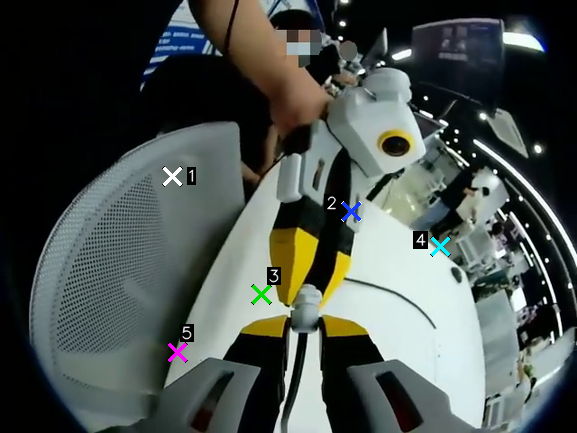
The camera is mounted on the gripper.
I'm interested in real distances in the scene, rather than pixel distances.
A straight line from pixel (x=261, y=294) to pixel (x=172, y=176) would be 0.212 meters long.
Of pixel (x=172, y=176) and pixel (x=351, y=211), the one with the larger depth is pixel (x=172, y=176).
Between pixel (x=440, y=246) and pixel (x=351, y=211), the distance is 3.622 meters.
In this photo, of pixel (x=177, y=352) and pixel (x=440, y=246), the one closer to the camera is pixel (x=177, y=352).
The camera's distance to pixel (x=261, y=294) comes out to 0.273 meters.
